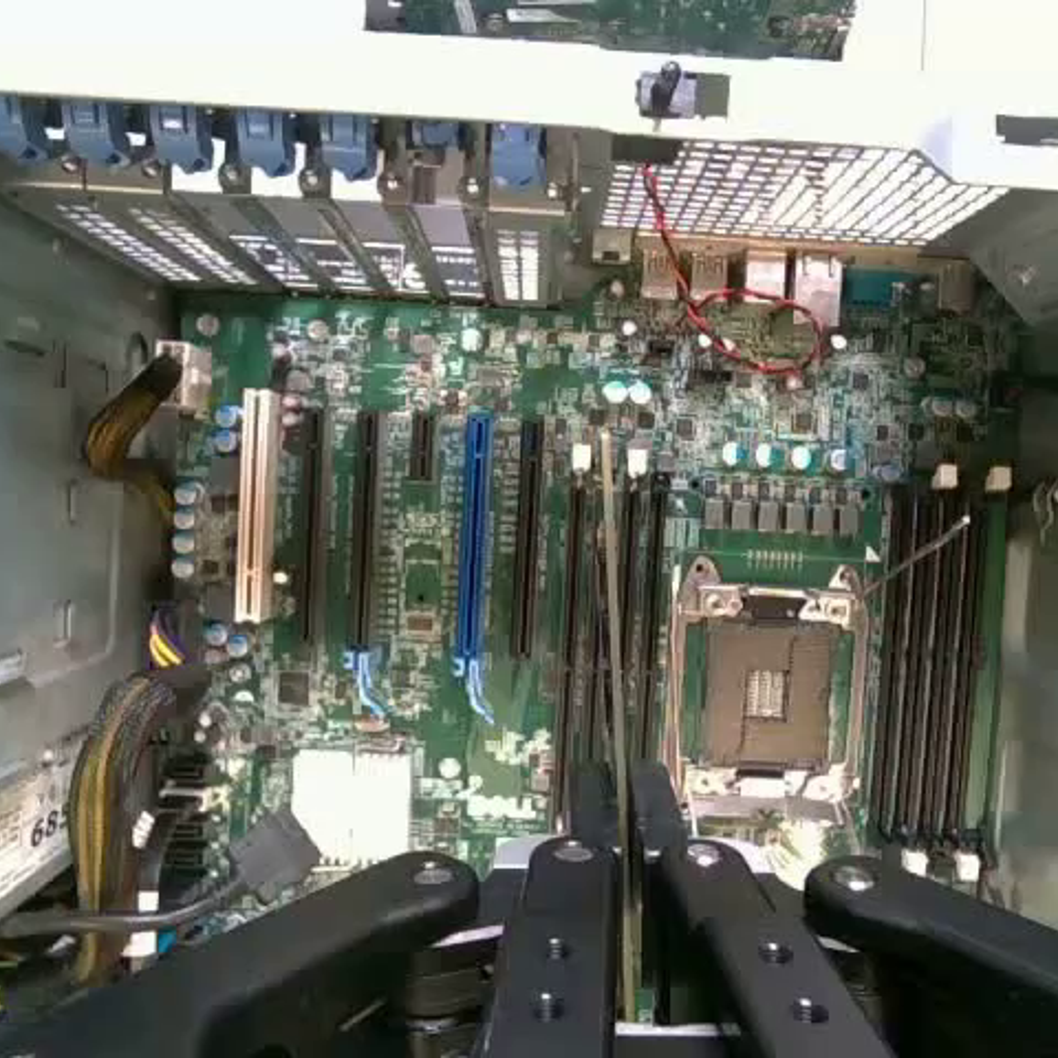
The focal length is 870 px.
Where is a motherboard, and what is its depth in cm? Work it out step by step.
Position in the image: (397, 549)
Edges: (176, 584), (978, 574)
Size in the image = √((978 − 176)² + (584 − 574)²) = 802 px
True size ≈ 30.6 cm
Distance = focal length × true size / size in the image = 870 × 30.6 / 802 = 33.2 cm
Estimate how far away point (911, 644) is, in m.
0.33
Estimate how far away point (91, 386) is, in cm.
27.8
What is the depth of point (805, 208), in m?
0.26
